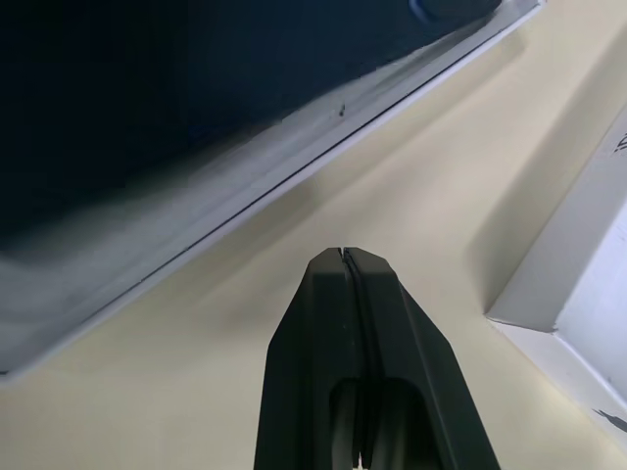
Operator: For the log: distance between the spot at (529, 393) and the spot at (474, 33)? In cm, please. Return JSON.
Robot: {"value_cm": 12.7}
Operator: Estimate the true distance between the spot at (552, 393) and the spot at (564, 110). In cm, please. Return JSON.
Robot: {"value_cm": 10.9}
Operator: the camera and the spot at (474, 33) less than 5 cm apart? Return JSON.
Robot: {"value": false}
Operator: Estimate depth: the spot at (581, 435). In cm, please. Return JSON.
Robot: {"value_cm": 13.4}
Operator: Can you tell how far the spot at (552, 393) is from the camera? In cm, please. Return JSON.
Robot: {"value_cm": 13.3}
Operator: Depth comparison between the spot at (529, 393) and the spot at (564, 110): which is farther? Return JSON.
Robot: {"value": "spot at (564, 110)"}
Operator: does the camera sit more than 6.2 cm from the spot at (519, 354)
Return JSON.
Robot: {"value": true}
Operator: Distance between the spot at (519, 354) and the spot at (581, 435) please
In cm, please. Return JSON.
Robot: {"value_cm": 3.7}
